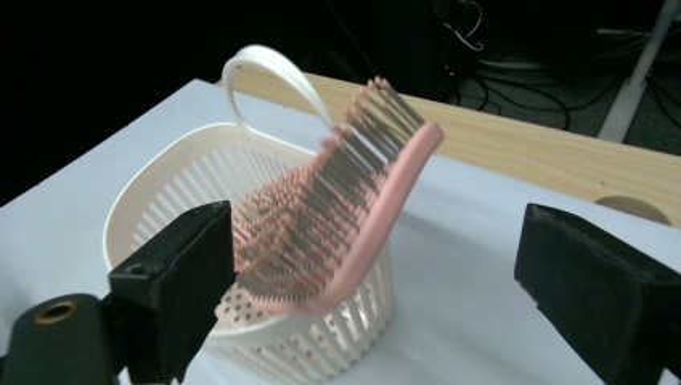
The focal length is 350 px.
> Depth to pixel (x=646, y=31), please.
About 140.5 cm.
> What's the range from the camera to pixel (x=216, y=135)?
Somewhere near 23.5 cm.
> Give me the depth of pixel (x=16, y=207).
Somewhere near 40.0 cm.
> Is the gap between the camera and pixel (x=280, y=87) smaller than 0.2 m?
No.
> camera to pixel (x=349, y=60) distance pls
Pixel (x=349, y=60) sits about 133.1 cm away.
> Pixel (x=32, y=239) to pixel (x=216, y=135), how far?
Roughly 27.5 cm in a straight line.
